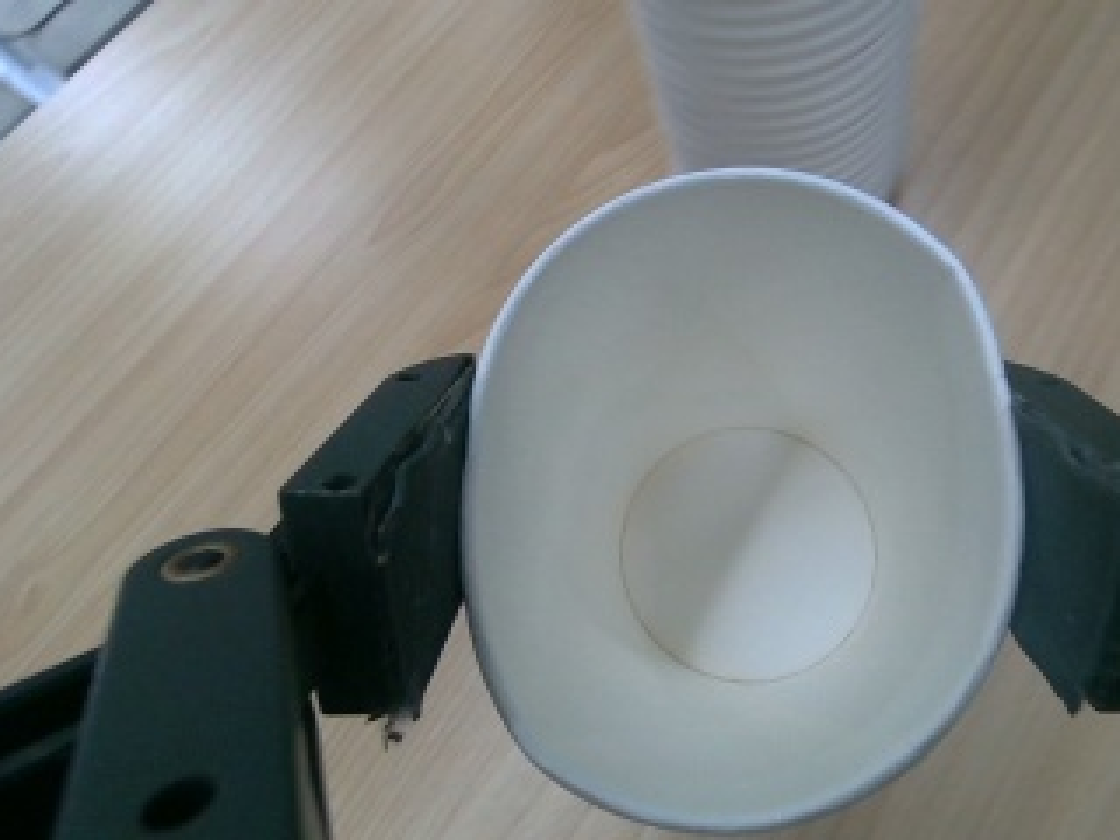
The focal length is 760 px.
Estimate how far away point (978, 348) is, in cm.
9.0
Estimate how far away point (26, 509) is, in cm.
25.2
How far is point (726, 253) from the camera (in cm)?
10.3
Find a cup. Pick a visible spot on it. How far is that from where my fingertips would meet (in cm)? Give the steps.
Where the fingertips would meet: at (739, 433), depth ≈ 11.2 cm
Cup: at (782, 75), depth ≈ 17.7 cm
Ahead = object depth - fingertip depth = 17.7 - 11.2 = 6.5 cm
Right of the fingertips ≈ 1.6 cm
Down from the fingertips ≈ -8.2 cm
Distance = √(ahead² + right² + down²) = √(6.5² + 1.6² + (-8.2)²) = 10.6 cm
